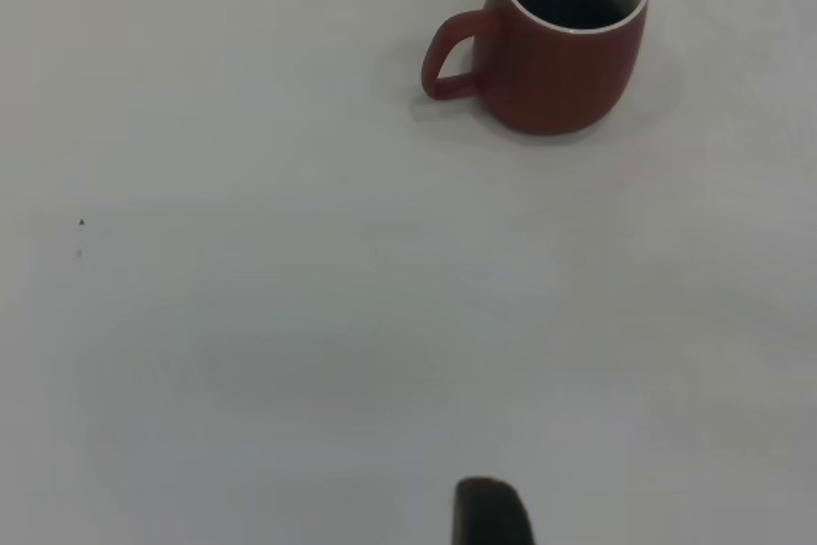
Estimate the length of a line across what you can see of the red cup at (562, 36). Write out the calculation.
Real size ~ 9.1 cm
Edges: (485, 7), (635, 64)
Size in pixels = sqrt((635 - 485)**2 + (64 - 7)**2) = 160 px
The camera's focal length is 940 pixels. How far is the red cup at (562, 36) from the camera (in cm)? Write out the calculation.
Depth = focal length * real size / size in pixels = 940 * 9.1 / 160 = 53.5 cm
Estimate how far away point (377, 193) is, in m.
0.563
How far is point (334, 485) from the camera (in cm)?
48.7
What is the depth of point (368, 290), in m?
0.535
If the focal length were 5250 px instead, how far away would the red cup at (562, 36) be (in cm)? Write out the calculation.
Depth = focal length * real size / size in pixels = 5250 * 9.1 / 160 = 298.6 cm
